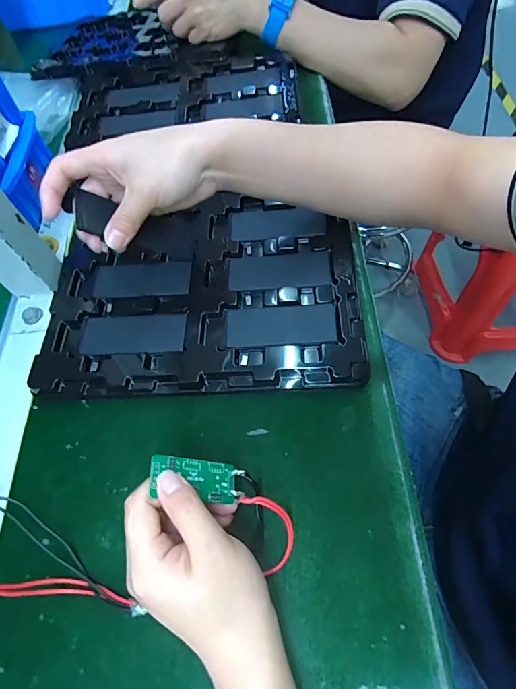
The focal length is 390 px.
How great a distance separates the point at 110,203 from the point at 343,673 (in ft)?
1.168

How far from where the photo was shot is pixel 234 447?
0.992 feet

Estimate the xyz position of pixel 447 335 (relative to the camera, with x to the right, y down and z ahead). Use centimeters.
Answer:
(51.8, -2.5, 107.8)

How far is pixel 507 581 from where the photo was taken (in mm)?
270

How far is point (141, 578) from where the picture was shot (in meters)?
0.201

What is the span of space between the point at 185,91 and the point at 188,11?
0.102 metres

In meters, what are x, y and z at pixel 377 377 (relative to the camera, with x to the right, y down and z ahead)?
(0.095, 0.027, 0.315)

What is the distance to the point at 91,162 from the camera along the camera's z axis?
279 mm

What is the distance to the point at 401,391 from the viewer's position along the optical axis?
533mm

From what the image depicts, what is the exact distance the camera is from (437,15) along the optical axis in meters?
0.473

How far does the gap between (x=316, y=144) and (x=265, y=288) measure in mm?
121

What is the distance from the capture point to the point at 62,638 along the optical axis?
257 mm

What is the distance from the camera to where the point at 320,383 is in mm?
311

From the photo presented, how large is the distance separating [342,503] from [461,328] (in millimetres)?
905

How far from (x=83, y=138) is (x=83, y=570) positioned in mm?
450

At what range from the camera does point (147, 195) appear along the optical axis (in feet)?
0.932

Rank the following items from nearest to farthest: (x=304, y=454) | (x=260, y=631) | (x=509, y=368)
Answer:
(x=260, y=631), (x=304, y=454), (x=509, y=368)

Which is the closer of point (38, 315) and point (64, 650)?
point (64, 650)

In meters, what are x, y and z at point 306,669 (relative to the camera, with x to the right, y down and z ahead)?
(0.029, 0.193, 0.235)

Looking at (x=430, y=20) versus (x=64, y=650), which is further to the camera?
(x=430, y=20)

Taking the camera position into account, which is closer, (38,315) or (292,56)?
(38,315)

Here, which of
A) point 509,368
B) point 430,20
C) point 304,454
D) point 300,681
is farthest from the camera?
point 509,368

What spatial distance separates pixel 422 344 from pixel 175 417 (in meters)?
0.981
